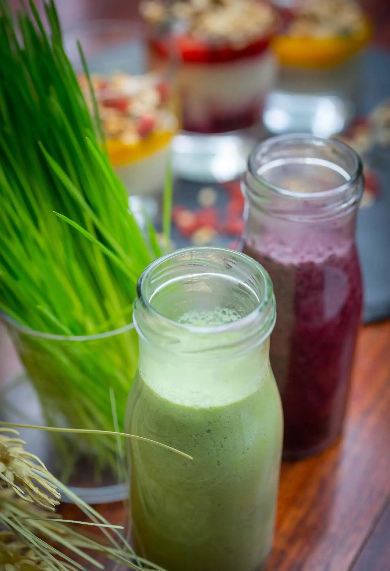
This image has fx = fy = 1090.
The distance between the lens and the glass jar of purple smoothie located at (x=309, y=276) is forty-five centimetres.
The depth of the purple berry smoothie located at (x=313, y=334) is forty-six centimetres.
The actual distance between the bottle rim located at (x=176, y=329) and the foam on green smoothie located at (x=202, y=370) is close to two centimetres.
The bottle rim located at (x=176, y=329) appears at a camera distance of thirty-seven centimetres.
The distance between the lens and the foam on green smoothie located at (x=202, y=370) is thirty-eight centimetres.
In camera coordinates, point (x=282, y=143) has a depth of forty-seven centimetres.
